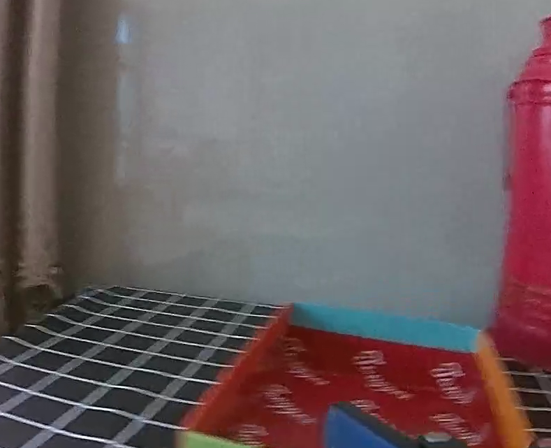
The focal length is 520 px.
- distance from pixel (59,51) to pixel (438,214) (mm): 568
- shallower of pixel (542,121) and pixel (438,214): pixel (542,121)
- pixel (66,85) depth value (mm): 696
